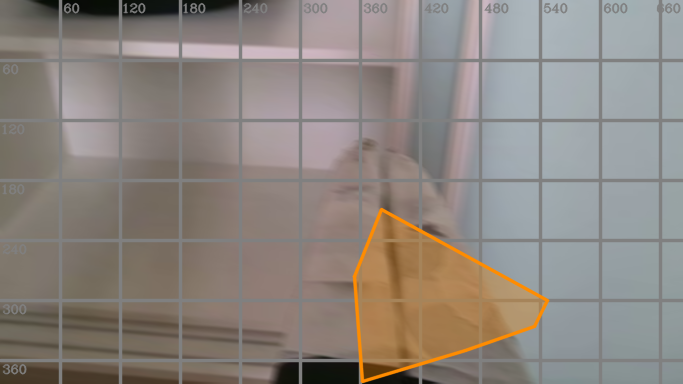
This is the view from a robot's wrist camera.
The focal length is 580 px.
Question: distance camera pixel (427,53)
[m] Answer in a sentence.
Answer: I'd say 0.587 m.

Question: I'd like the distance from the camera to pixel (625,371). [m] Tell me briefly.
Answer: Around 0.767 m.

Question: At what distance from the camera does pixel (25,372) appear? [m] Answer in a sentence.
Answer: Its depth is about 0.853 m.

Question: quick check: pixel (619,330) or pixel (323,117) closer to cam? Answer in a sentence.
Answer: The closer one is pixel (619,330).

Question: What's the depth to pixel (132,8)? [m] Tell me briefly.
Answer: Maybe 0.713 m.

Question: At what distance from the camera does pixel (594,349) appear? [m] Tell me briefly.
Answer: Maybe 0.749 m.

